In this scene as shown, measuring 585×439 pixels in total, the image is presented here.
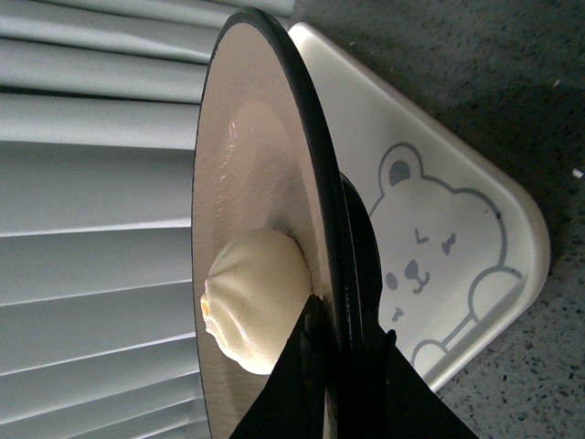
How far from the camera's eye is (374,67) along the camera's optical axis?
0.723 feet

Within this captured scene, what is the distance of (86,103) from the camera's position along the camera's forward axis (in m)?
0.334

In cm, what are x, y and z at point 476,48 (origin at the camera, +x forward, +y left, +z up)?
(15.7, -8.0, 7.7)

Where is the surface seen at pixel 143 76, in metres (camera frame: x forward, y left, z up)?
(0.334, 0.137, 0.136)

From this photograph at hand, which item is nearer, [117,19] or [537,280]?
[537,280]

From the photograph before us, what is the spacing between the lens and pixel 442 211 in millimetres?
170

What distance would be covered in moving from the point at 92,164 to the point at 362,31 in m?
0.321

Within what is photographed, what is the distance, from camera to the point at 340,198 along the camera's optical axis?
75 millimetres

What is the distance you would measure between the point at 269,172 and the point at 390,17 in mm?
117

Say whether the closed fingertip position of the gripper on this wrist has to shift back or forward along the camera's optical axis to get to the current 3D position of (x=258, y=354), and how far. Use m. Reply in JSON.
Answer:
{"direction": "forward", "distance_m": 0.037}

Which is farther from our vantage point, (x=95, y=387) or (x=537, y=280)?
(x=95, y=387)

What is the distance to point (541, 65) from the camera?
0.133 metres

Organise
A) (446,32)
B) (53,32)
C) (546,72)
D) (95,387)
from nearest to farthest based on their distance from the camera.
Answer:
1. (546,72)
2. (446,32)
3. (53,32)
4. (95,387)

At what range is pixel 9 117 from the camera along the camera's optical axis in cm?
30.5

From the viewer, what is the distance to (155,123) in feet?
1.194

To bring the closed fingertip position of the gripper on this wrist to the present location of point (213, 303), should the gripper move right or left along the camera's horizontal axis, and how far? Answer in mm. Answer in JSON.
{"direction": "left", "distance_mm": 40}

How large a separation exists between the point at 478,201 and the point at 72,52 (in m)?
0.329

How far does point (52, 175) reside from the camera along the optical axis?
384 millimetres

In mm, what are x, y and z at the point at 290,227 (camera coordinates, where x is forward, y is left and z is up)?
(165, 1, -1)

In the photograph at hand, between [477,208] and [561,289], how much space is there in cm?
4.2

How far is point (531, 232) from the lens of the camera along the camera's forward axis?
0.133 m

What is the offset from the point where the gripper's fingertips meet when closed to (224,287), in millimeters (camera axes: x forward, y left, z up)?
(46, 35, -3)

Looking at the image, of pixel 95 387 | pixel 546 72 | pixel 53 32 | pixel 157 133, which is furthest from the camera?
pixel 95 387

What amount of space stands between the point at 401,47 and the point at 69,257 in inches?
17.99

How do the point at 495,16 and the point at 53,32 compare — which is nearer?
the point at 495,16

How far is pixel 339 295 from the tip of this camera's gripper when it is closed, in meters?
0.028

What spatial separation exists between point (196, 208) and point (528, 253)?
0.207 m
